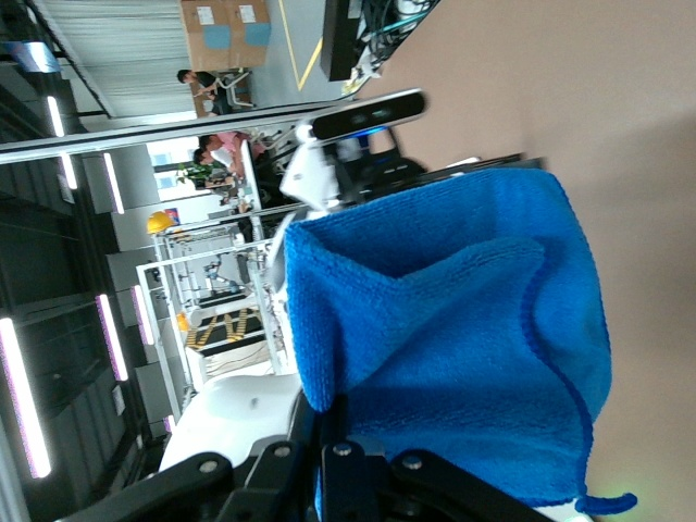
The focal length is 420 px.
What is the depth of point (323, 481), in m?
0.100
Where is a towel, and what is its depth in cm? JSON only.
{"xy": [446, 299], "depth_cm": 14.1}
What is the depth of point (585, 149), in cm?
59.9
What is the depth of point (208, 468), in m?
0.108
